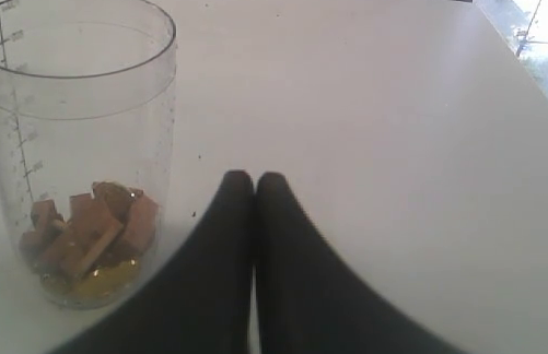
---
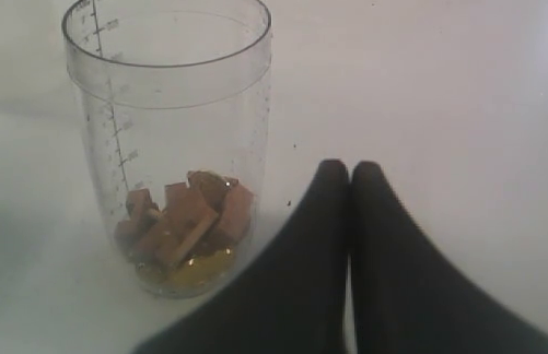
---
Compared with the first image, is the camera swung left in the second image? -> Yes.
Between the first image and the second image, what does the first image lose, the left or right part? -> Left.
